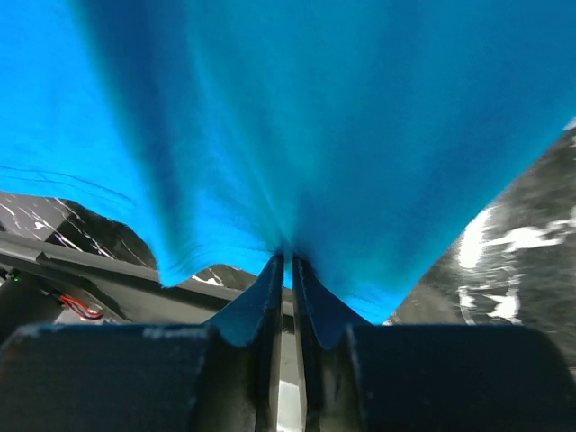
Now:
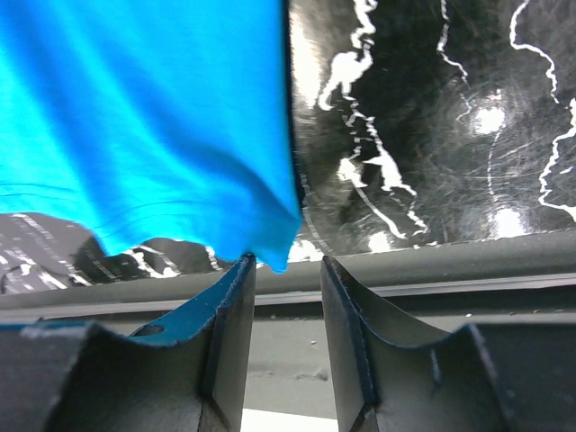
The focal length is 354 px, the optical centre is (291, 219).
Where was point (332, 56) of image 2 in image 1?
[516, 225]
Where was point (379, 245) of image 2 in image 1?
hidden
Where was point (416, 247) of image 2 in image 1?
hidden
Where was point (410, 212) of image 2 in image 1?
hidden
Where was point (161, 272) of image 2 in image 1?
[205, 279]
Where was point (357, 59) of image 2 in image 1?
[542, 237]
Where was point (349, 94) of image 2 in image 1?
[510, 254]
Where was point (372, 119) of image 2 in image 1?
[518, 276]
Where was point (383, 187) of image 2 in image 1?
[489, 313]
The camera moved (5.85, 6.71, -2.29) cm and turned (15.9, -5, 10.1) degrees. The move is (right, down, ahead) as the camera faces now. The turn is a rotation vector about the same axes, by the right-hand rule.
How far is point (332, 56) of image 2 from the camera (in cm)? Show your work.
In image 1: (516, 225)
Lens distortion: small
With the camera's turn undone = (516, 225) rotated by (-15.9, 5, -10.1) degrees = (576, 282)
Disparity in x = 576 - 332 = 244 px
Pixels from centre = 576 - 291 = 285 px
Depth = (focal length * move right - pixels from centre * move ahead) / disparity = (354 * 5.85 - 285 * (-2.29)) / 244 = (2070.9 - (-652.65)) / 244 = 2723.55 / 244 = 11.2 cm
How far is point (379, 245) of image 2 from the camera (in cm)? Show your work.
In image 1: hidden, so can't triangulate
Depth by eye ≈ 15.3 cm
